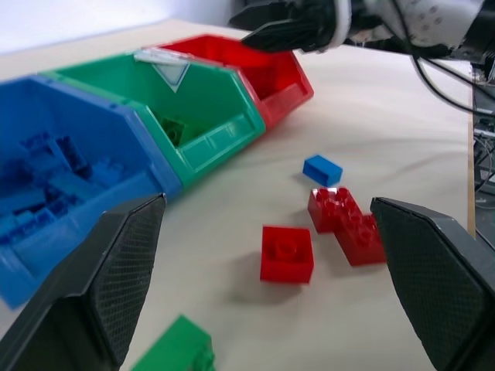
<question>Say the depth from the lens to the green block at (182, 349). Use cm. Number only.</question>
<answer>13.7</answer>
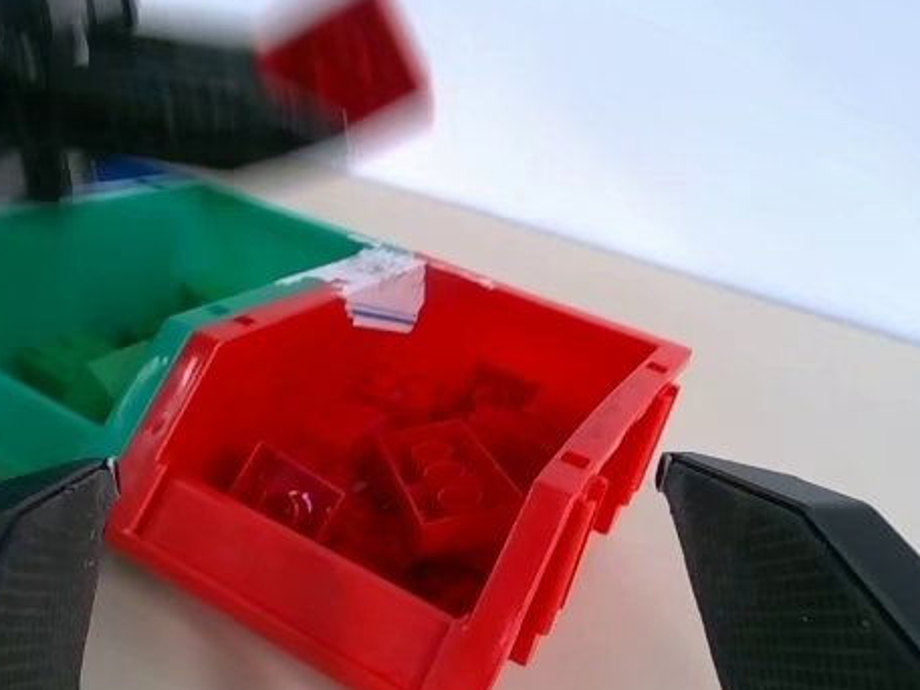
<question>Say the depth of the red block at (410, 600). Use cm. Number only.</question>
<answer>19.8</answer>
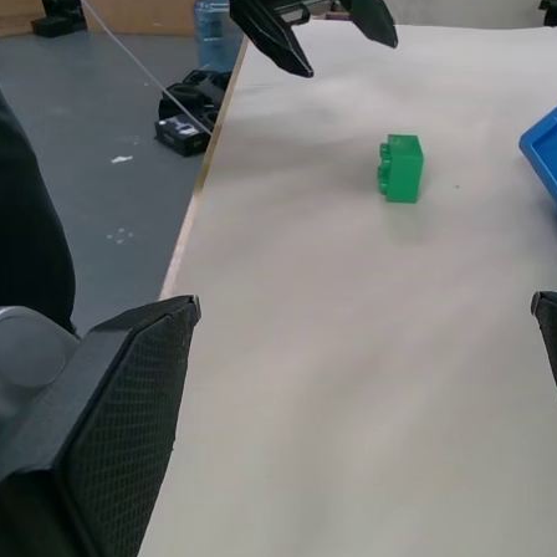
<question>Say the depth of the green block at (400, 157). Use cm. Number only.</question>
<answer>29.2</answer>
